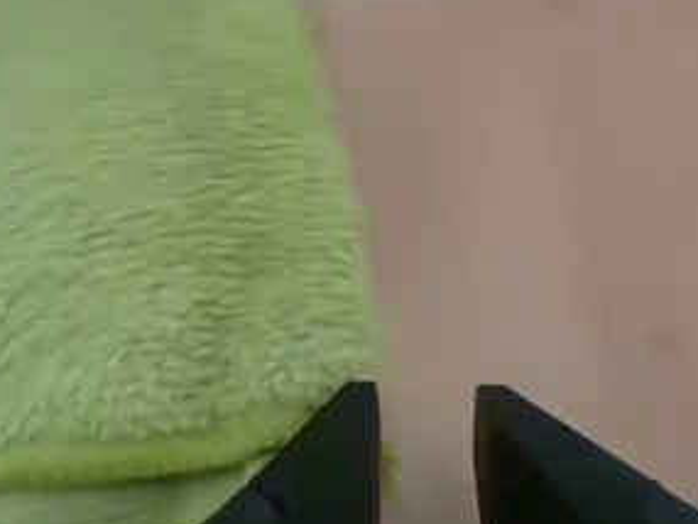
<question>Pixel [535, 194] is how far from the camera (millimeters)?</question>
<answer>147 millimeters</answer>
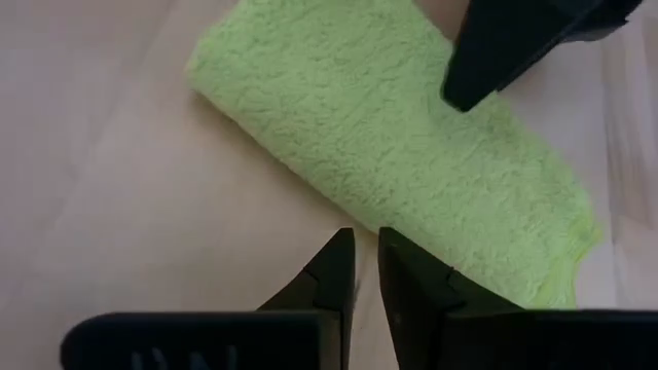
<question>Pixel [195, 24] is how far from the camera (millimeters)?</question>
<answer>129 millimeters</answer>
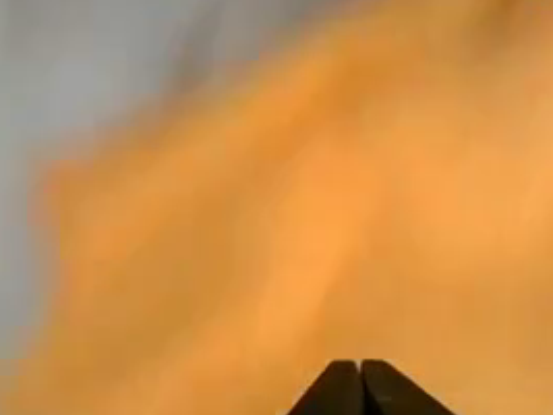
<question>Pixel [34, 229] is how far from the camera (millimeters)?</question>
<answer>153 millimeters</answer>
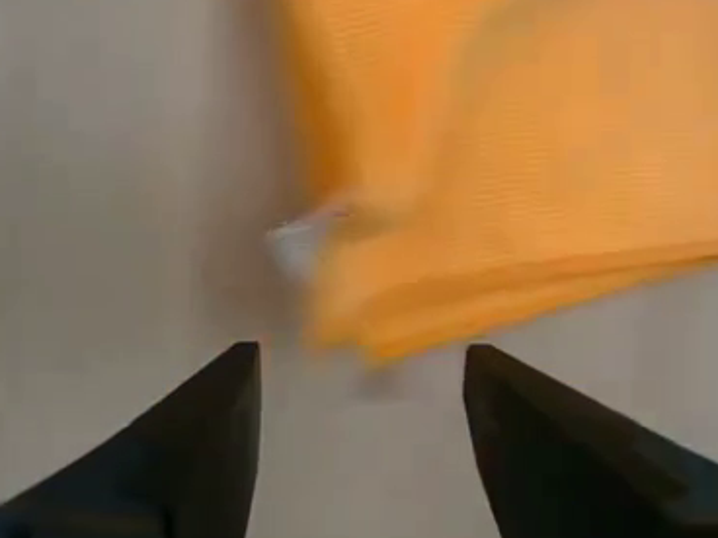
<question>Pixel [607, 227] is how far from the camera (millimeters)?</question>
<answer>203 millimeters</answer>
